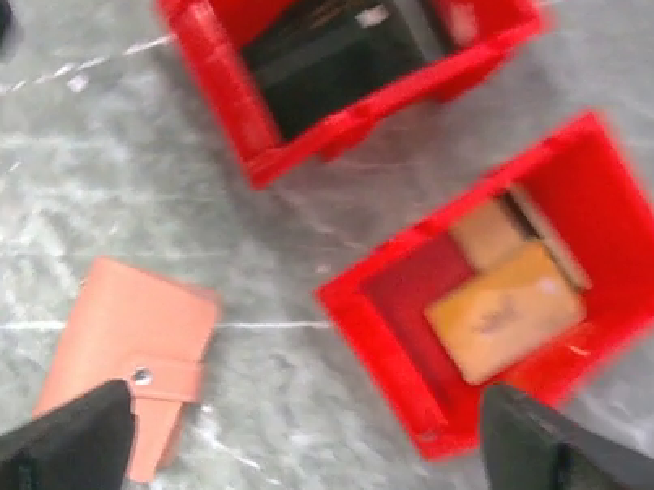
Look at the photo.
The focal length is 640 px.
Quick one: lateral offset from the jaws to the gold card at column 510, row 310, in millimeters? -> 115 mm right.
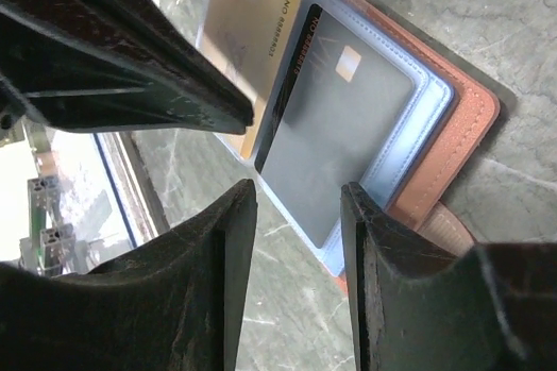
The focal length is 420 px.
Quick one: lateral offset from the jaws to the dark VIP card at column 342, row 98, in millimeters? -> 13 mm right.
